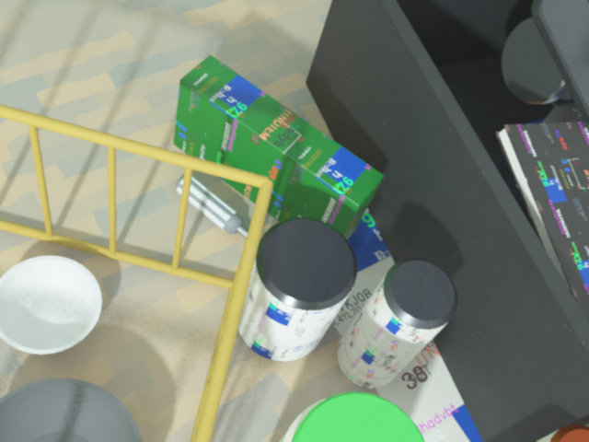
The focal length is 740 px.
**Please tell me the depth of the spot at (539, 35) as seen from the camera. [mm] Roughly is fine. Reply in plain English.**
Relative to the camera, the spot at (539, 35) sits at a depth of 623 mm.

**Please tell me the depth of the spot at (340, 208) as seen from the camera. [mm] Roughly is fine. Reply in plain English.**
Relative to the camera, the spot at (340, 208) sits at a depth of 591 mm.

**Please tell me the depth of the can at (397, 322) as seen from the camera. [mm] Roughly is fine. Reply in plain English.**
Relative to the camera, the can at (397, 322) sits at a depth of 492 mm.

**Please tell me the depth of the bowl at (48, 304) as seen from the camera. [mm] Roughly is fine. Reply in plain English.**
Relative to the camera, the bowl at (48, 304) sits at a depth of 574 mm.

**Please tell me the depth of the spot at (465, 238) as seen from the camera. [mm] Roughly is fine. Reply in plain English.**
Relative to the camera, the spot at (465, 238) sits at a depth of 550 mm.

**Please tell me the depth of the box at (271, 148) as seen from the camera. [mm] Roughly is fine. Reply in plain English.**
Relative to the camera, the box at (271, 148) sits at a depth of 592 mm.

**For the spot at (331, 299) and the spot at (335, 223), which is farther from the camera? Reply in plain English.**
Seen from the camera, of the spot at (331, 299) and the spot at (335, 223) the further one is the spot at (335, 223).

